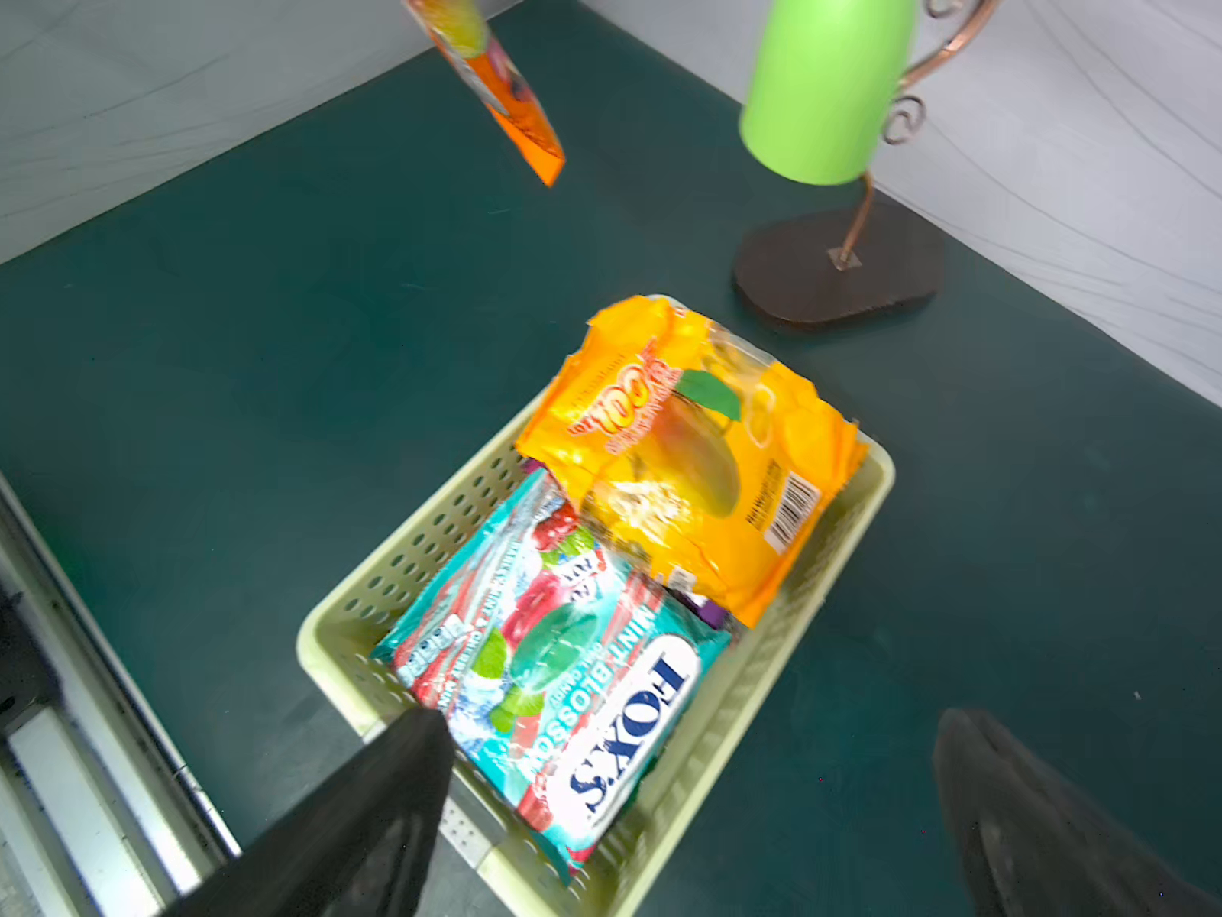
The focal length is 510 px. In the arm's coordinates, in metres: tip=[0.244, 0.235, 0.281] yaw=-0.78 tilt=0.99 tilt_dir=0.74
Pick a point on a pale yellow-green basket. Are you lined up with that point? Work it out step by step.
Pale yellow-green basket: pixel (315, 643)
Spot straight below the gripper: (656, 755)
Gap right in the image ~ -0.177 m
Gap up in the image ~ 0.046 m
Image right, in the arm's axes = (cos(yaw), sin(yaw)) = (cos(-0.78), sin(-0.78)) = (0.711, -0.703)
Image up, in the arm's axes = (-sin(yaw), cos(yaw)) = (0.703, 0.711)
Move = gap right * image right + gap up * image up = -0.177 * (0.711, -0.703) + 0.046 * (0.703, 0.711) = (-0.094, 0.157) m
New position = tip + move = (0.244, 0.235) + (-0.094, 0.157) = (0.150, 0.392) m
Length of the move = sqrt((-0.094)**2 + 0.157**2) = 0.183 m
Lined up (within 0.02 m)? 0.183 >= 0.02, so no
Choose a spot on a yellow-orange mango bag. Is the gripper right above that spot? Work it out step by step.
Yellow-orange mango bag: pixel (696, 459)
Spot straight below the gripper: (656, 755)
Gap right in the image ~ 0.016 m
Gap up in the image ~ 0.132 m
Image right, in the arm's axes = (cos(yaw), sin(yaw)) = (cos(-0.78), sin(-0.78)) = (0.711, -0.703)
Image up, in the arm's axes = (-sin(yaw), cos(yaw)) = (0.703, 0.711)
Move = gap right * image right + gap up * image up = 0.016 * (0.711, -0.703) + 0.132 * (0.703, 0.711) = (0.104, 0.083) m
New position = tip + move = (0.244, 0.235) + (0.104, 0.083) = (0.348, 0.318) m
Length of the move = sqrt(0.104**2 + 0.083**2) = 0.133 m
Lined up (within 0.02 m)? 0.133 >= 0.02, so no
